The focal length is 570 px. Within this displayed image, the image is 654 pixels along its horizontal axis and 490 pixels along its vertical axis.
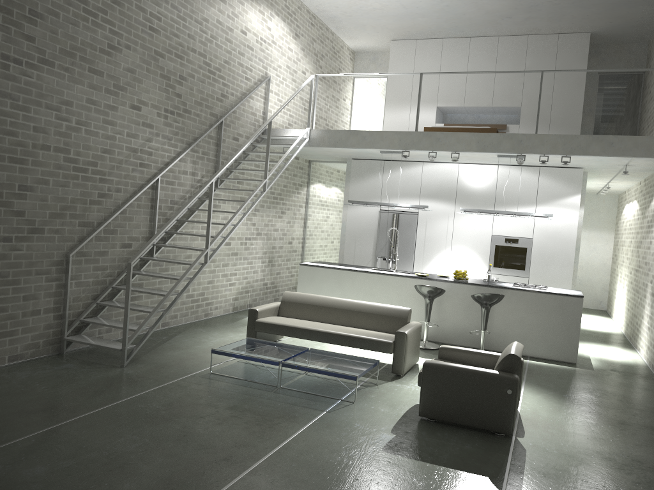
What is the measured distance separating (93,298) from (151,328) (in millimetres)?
924

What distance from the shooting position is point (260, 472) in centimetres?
384

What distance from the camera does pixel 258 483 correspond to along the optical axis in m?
3.69

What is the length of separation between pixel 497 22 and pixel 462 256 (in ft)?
16.0

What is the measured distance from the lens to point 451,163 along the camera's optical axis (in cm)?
1060

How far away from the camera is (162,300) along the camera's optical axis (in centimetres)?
657

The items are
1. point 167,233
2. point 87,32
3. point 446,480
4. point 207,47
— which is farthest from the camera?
point 207,47

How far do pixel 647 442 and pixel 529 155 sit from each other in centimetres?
486

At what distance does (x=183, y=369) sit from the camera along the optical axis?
20.2ft

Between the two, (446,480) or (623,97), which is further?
(623,97)

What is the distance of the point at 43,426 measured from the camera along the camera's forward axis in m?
4.31

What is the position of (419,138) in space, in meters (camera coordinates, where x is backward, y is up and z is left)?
(-9.19, 1.74, -1.51)

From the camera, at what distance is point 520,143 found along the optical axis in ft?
28.3

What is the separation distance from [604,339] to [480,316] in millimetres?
3386

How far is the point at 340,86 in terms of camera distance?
13537 millimetres

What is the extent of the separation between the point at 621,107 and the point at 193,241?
9487mm

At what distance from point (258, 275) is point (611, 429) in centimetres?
669

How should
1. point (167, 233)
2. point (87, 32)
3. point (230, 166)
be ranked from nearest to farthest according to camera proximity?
point (87, 32)
point (167, 233)
point (230, 166)

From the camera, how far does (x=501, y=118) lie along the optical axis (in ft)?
42.5

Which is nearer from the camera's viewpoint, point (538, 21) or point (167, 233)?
point (167, 233)

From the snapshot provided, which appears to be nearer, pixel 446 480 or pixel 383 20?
pixel 446 480

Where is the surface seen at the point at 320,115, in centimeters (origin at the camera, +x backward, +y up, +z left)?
(-1256, 288, 15)

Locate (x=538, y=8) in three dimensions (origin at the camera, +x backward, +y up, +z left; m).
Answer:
(-10.57, 4.41, -3.94)
